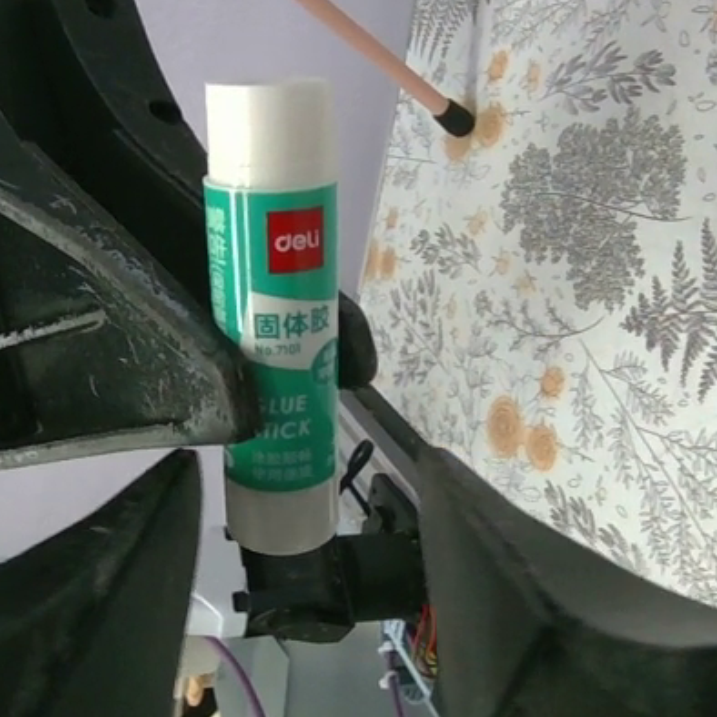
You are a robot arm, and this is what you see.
**What's the end-to-end length of the glue stick? Reply in plain English.**
close to 7.1 centimeters

**the glue stick how wide
Reply in plain English.**
Around 1.8 centimeters across.

